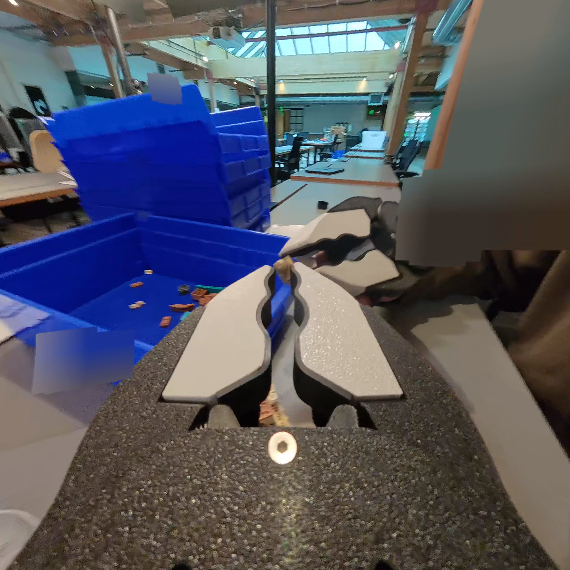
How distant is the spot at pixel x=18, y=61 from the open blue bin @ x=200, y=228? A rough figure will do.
about 835 cm
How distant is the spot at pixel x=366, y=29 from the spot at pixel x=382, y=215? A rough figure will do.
about 714 cm
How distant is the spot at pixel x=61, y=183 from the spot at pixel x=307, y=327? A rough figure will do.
about 205 cm
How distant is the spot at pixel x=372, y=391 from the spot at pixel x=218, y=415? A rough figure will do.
about 4 cm
